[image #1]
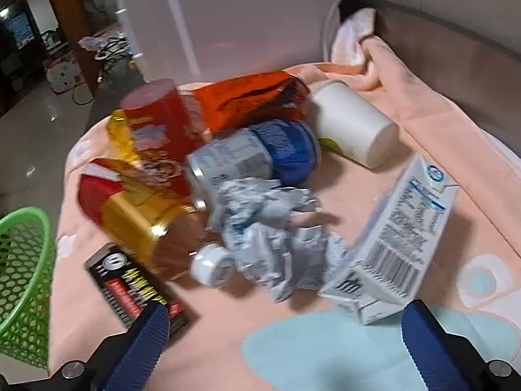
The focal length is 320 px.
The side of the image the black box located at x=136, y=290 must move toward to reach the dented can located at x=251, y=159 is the right.
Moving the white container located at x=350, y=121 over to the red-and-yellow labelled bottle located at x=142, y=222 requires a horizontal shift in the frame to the left.
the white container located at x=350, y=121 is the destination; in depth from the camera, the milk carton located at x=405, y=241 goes farther
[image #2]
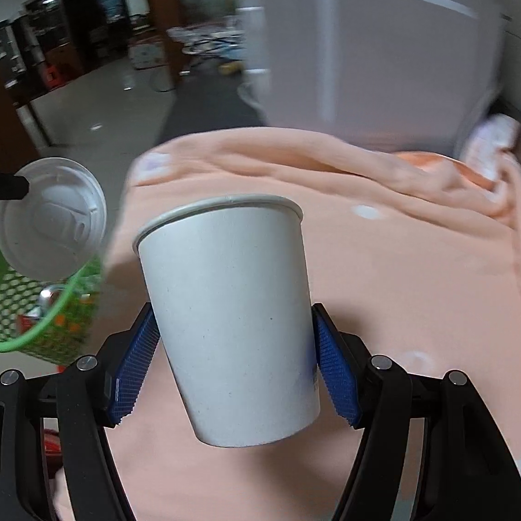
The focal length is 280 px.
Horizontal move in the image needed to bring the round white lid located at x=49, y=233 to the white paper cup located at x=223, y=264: right.
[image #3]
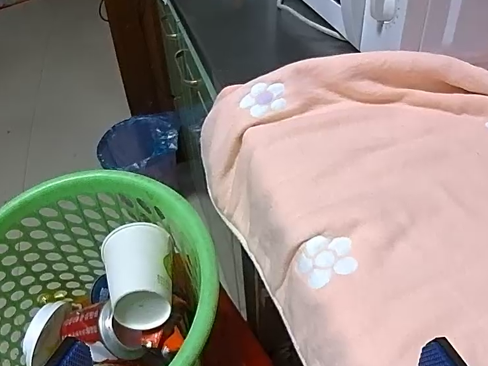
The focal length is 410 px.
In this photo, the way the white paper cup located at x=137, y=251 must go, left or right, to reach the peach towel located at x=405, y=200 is right.
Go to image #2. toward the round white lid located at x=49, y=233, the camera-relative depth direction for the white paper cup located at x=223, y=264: farther
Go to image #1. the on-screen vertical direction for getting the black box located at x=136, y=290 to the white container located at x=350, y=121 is up
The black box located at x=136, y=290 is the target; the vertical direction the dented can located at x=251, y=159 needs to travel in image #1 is down.
